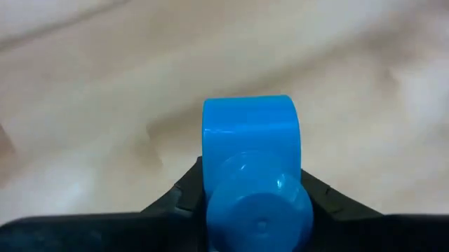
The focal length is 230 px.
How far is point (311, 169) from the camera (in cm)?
20.2
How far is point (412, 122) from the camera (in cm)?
20.6
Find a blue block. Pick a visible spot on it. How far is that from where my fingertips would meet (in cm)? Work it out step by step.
Where the fingertips would meet: at (247, 167), depth ≈ 11.0 cm
Blue block: at (259, 214), depth ≈ 6.2 cm
Ahead = object depth − fingertip depth = 6.2 − 11.0 = -4.8 cm
Right of the fingertips ≈ -0.1 cm
Down from the fingertips ≈ 0.4 cm
Distance = √(ahead² + right² + down²) = √((-4.8)² + (-0.1)² + 0.4²) = 4.8 cm
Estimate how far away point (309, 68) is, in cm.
18.8
